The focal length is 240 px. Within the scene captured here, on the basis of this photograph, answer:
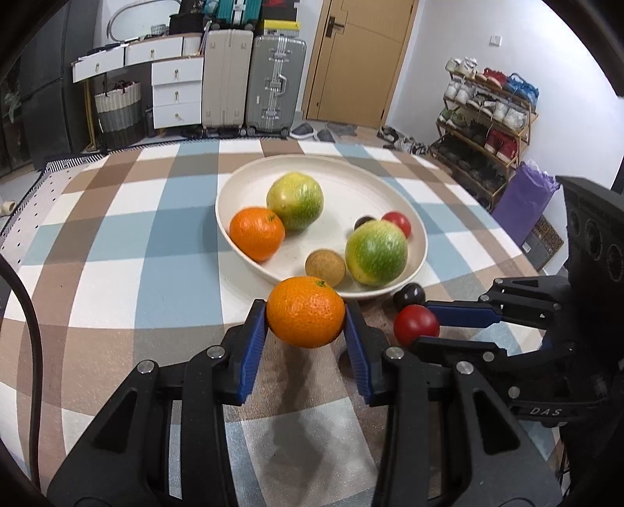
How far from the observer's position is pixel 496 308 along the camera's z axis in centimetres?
12.2

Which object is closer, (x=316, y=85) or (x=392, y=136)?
(x=316, y=85)

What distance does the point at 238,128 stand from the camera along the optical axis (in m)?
1.467

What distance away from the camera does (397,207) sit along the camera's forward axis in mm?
252

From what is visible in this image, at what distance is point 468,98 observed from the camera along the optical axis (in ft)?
3.424

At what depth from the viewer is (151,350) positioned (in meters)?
0.117

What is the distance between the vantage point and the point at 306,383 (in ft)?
0.412

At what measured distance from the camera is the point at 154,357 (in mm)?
115

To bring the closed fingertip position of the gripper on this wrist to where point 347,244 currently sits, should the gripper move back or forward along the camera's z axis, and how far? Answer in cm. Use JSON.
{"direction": "forward", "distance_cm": 4.0}

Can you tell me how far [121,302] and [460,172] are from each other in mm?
1725

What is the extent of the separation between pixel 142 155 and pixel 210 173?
0.453ft

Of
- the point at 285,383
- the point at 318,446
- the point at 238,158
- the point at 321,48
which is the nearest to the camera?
the point at 318,446

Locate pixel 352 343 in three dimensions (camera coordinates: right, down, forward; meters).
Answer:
(0.021, 0.043, 0.097)

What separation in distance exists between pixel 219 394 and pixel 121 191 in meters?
0.269

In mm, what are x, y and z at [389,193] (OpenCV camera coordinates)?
(98, -58, 261)

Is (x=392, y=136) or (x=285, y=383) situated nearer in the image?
(x=285, y=383)

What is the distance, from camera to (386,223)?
168mm

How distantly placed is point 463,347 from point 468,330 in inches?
3.56

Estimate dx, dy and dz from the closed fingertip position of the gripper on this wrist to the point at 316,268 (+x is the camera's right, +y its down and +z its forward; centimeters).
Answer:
(0.8, -1.9, 3.0)

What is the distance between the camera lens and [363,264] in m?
0.157

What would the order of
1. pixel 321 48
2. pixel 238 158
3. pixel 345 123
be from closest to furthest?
pixel 238 158, pixel 321 48, pixel 345 123

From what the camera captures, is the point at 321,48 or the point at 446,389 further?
the point at 321,48

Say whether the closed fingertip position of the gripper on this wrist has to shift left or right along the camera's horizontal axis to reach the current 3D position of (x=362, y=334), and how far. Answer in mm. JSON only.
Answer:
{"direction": "right", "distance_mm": 24}

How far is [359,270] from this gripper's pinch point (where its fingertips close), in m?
0.050

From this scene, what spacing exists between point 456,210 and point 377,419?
33.1cm

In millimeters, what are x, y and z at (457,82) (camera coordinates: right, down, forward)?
(1021, -1082, 1087)

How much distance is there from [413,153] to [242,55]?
1.429 meters
